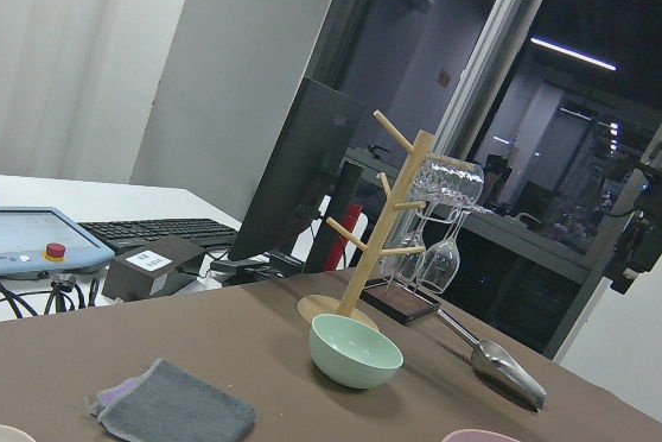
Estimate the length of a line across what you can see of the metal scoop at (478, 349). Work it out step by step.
Actual size ~ 24.1 cm
Edge pixels: (438, 309), (539, 410)
Apparent size = sqrt((539 - 438)**2 + (410 - 309)**2) = 143 px
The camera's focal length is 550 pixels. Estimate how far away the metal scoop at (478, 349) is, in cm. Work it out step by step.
Depth = focal length * actual size / apparent size = 550 * 24.1 / 143 = 92.7 cm
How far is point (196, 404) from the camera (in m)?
0.554
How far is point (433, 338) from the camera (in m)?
1.051
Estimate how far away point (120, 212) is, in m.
1.327
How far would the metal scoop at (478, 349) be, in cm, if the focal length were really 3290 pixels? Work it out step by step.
Depth = focal length * actual size / apparent size = 3290 * 24.1 / 143 = 554.5 cm
